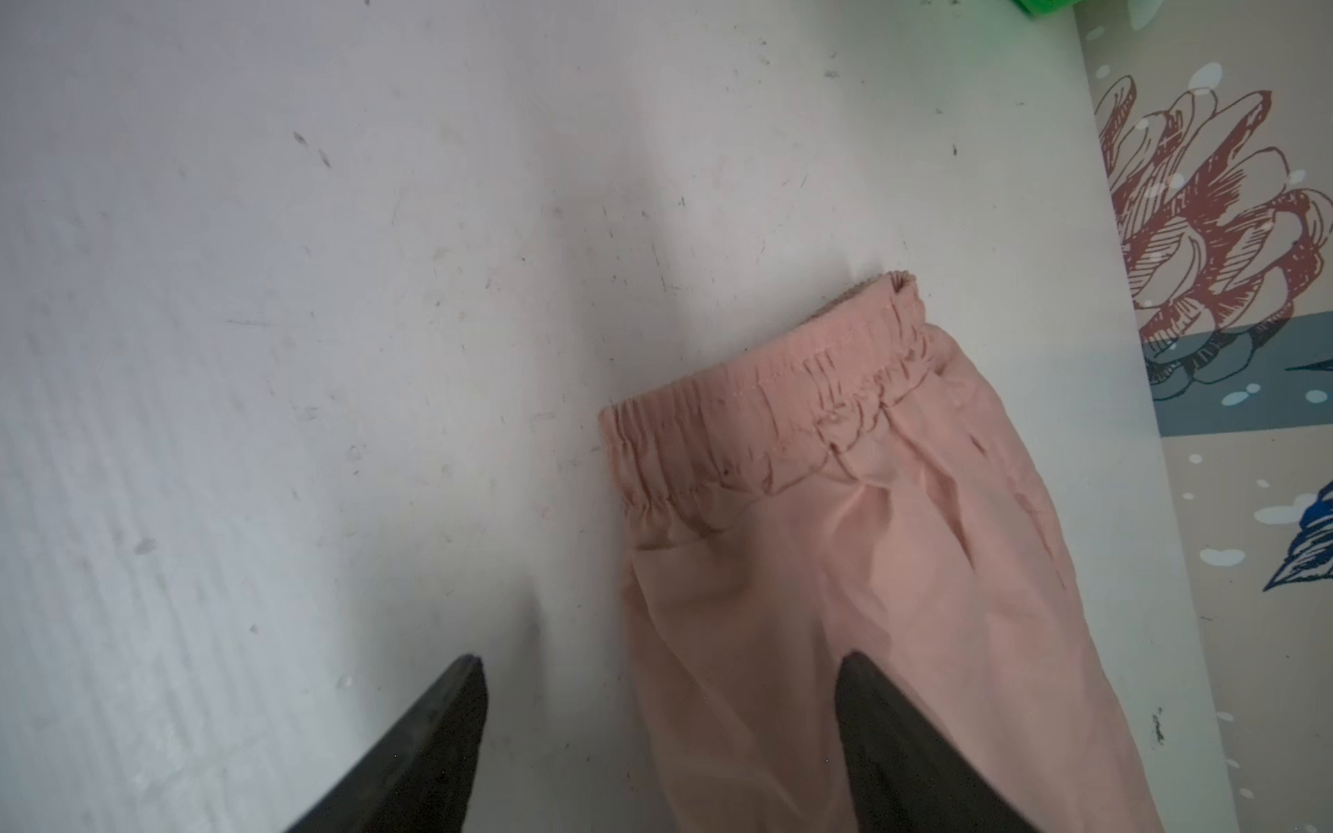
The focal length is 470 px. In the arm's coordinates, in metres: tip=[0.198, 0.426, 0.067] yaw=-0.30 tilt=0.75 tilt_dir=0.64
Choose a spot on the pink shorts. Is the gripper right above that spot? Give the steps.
Pink shorts: at (866, 539)
Going straight down, the gripper lands at: (567, 603)
Error right in the image ≈ 0.074 m
Error up in the image ≈ 0.019 m
Image right, in the arm's axes = (cos(yaw), sin(yaw)) = (cos(-0.30), sin(-0.30)) = (0.955, -0.296)
Image up, in the arm's axes = (-sin(yaw), cos(yaw)) = (0.296, 0.955)
Move = error right × image right + error up × image up = 0.074 × (0.955, -0.296) + 0.019 × (0.296, 0.955) = (0.076, -0.004) m
Target = tip + move = (0.198, 0.426) + (0.076, -0.004) = (0.274, 0.422) m
Length of the move = √(0.076² + (-0.004)²) = 0.076 m
Lined up (within 0.02 m)? 0.076 ≥ 0.02, so no
